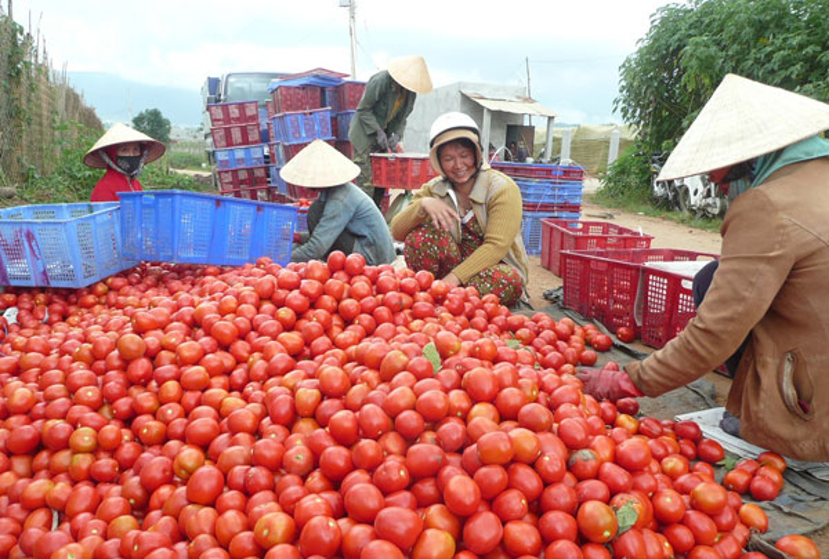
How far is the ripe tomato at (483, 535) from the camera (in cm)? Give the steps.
Opposite edges: (483, 510), (482, 555)
Actual span ~ 13.0 cm
Span in the image = sqrt((483 - 482)**2 + (555 - 510)**2) = 45 px
Focal length ~ 530 px
Distance = focal length * actual span / span in the image = 530 * 13.0 / 45 = 153.1 cm
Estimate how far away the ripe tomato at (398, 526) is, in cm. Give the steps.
Opposite edges: (377, 514), (419, 536)
Actual span ~ 13.8 cm
Span in the image = sqrt((419 - 377)**2 + (536 - 514)**2) = 47 px
Distance = focal length * actual span / span in the image = 530 * 13.8 / 47 = 155.6 cm
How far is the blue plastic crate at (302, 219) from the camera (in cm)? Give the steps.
Opposite edges: (302, 207), (302, 232)
Actual span ~ 30.6 cm
Span in the image = 232 - 207 = 25 px
Distance = focal length * actual span / span in the image = 530 * 30.6 / 25 = 648.7 cm
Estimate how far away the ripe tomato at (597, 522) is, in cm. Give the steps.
Opposite edges: (597, 500), (597, 543)
Actual span ~ 13.1 cm
Span in the image = 543 - 500 = 43 px
Distance = focal length * actual span / span in the image = 530 * 13.1 / 43 = 161.5 cm
